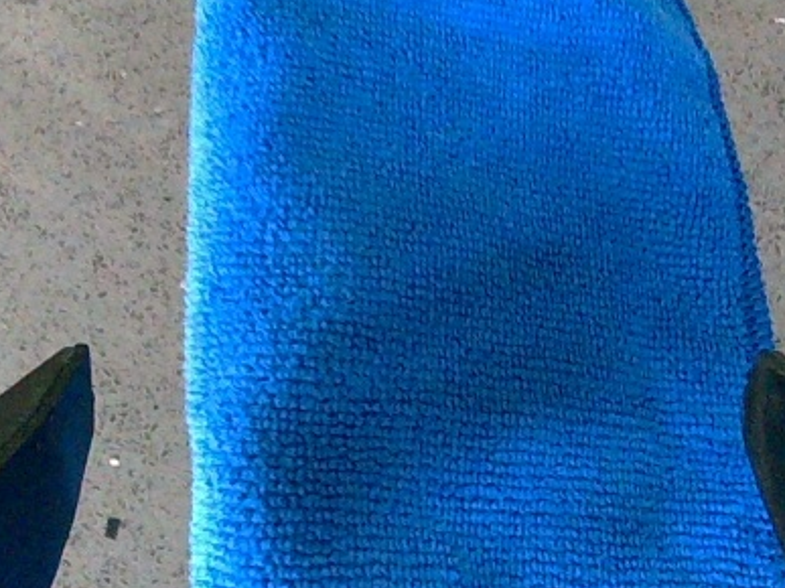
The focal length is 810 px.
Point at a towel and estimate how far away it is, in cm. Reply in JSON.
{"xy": [475, 309], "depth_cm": 14.2}
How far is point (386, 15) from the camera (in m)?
0.160
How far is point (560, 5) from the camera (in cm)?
17.0
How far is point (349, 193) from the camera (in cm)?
14.1
